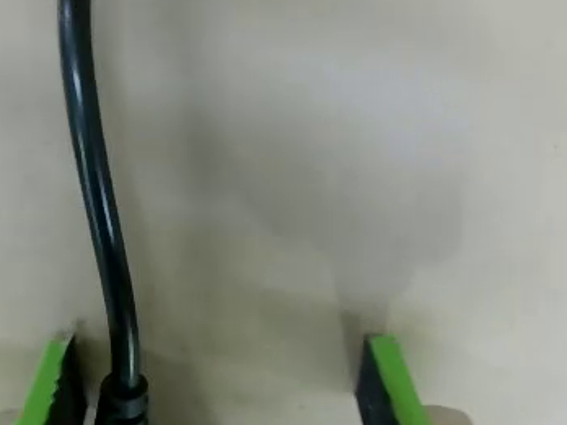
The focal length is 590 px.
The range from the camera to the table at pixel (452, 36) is 0.134 meters.
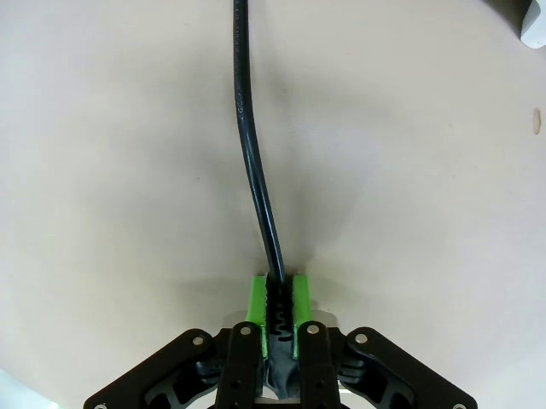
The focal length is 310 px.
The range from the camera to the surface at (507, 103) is 0.129 meters.
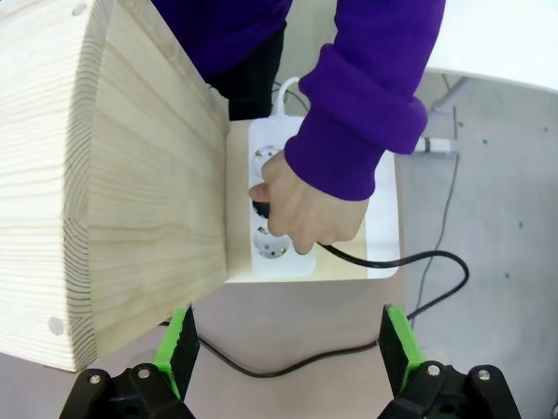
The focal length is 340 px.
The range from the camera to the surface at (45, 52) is 0.119 meters.
